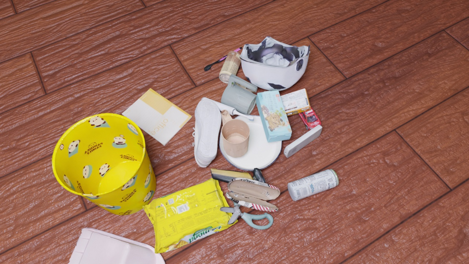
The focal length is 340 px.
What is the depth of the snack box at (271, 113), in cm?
109.6
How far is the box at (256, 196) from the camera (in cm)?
96.6
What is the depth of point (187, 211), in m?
0.948
